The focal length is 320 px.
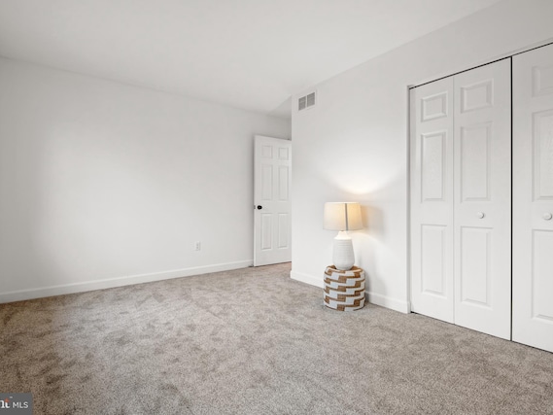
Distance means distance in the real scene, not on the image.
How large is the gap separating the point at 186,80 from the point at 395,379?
11.8 ft

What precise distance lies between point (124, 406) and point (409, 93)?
3.11 m

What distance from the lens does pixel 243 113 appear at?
16.0ft

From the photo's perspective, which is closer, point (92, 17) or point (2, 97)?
point (92, 17)

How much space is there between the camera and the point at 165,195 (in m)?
4.15

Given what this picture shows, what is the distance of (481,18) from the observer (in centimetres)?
238

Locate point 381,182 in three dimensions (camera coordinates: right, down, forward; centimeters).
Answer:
(102, -25, 310)

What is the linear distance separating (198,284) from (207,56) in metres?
2.56

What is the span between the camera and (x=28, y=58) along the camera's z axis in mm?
3208

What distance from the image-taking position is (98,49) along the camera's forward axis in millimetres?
3000

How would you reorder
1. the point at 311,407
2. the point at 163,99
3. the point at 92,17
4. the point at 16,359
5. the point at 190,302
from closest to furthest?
the point at 311,407
the point at 16,359
the point at 92,17
the point at 190,302
the point at 163,99

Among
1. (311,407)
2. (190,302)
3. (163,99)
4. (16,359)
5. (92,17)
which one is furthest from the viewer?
(163,99)

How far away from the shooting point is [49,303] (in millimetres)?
3128

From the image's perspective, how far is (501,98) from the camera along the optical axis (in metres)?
2.31

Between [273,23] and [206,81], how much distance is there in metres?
1.43

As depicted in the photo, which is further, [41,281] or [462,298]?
[41,281]

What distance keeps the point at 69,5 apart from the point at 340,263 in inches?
121

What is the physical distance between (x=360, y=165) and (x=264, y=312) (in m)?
1.75

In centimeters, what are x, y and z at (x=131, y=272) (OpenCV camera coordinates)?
(-179, 80, 391)

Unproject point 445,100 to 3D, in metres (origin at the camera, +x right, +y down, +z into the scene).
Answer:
(1.41, -0.89, 2.65)

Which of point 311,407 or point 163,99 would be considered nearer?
point 311,407

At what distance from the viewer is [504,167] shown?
2.29 meters

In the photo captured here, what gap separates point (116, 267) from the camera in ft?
12.5
